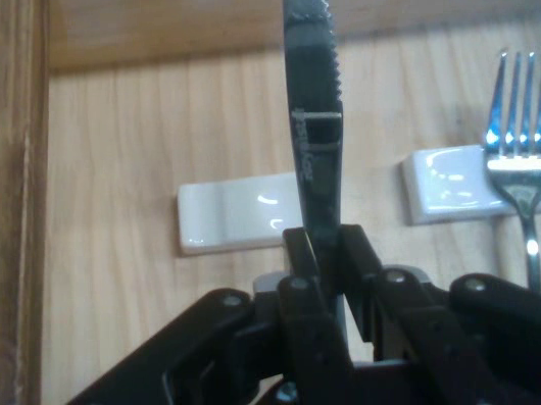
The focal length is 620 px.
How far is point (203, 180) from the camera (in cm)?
31.3
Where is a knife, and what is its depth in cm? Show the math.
Position in the image: (310, 55)
Edge pixels: (287, 84), (338, 80)
Span in the image = sqrt((338 - 287)^2 + (84 - 80)^2) = 51 px
Physical span ≈ 1.3 cm
Distance from the camera = focal length * physical span / span in the image = 620 * 1.3 / 51 = 15.8 cm
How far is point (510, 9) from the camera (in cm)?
31.8
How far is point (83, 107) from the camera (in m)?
0.333
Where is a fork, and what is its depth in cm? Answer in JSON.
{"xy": [512, 155], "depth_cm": 27.8}
